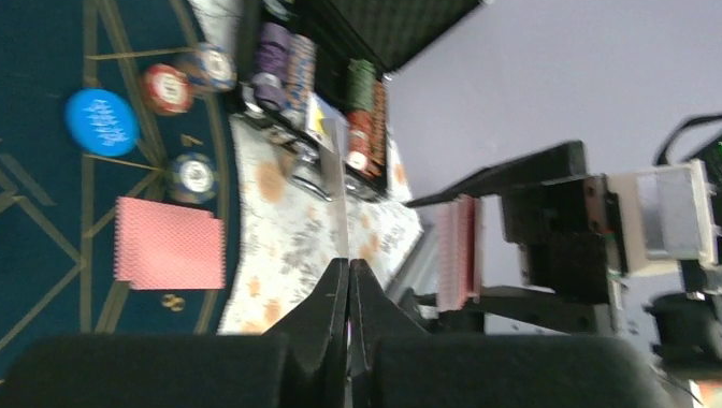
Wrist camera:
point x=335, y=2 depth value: 62.5 cm
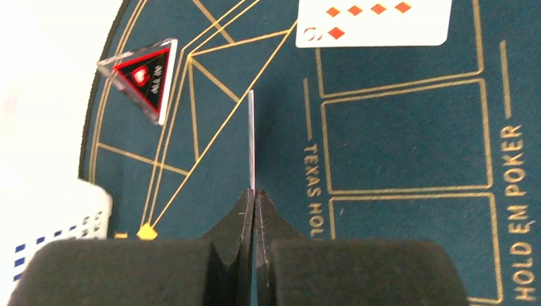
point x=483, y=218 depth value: 16.9 cm
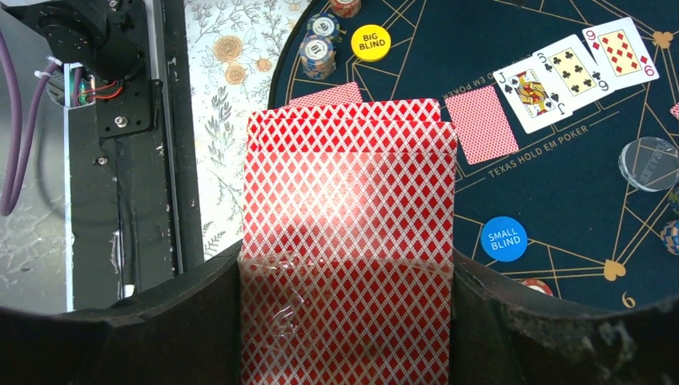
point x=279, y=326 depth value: 10.5 cm
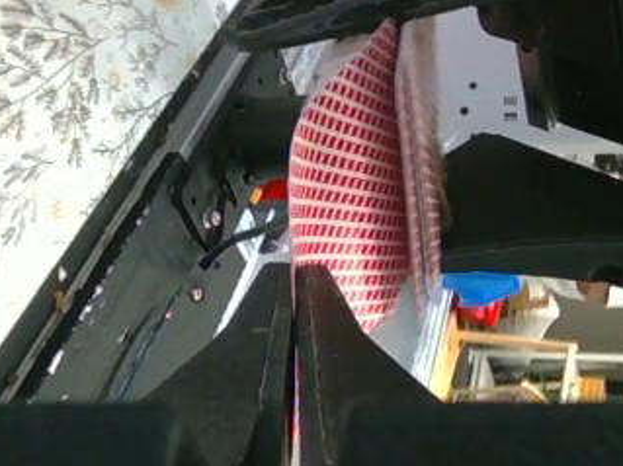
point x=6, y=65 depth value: 43.4 cm
